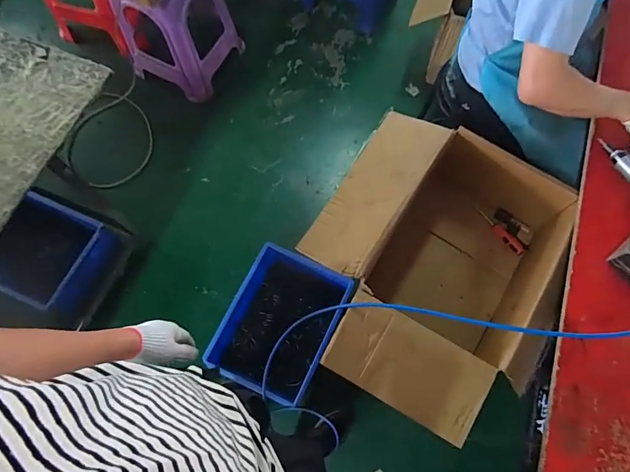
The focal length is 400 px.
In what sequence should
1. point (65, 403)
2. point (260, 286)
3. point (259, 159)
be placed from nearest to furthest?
point (65, 403) < point (260, 286) < point (259, 159)

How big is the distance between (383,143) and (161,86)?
121.5 centimetres

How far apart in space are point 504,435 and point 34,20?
2581mm

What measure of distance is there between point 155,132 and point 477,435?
5.578 feet

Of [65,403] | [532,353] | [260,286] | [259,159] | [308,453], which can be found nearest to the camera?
[65,403]

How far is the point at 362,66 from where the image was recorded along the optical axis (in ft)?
6.15

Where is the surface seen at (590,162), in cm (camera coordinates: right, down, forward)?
(63.6, -16.8, 90.4)

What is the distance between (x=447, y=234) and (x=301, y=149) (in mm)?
823

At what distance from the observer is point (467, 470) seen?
124.4 centimetres

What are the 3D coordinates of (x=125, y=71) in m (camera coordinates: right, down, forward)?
(-0.845, -0.733, 1.906)

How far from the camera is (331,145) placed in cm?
170.6

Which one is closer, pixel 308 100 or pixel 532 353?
pixel 532 353

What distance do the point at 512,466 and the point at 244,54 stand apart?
194.7 cm

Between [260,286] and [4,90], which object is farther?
[260,286]

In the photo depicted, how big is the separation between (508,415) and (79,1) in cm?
229.1

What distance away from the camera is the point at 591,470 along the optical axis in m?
0.66

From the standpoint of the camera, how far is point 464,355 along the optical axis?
2.626ft

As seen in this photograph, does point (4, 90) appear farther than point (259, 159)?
No

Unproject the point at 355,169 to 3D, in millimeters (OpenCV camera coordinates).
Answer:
(105, -164, 1018)

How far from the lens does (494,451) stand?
1.21m

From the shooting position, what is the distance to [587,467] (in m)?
0.66

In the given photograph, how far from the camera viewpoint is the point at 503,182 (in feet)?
3.48

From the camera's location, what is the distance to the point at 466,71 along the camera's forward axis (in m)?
1.03
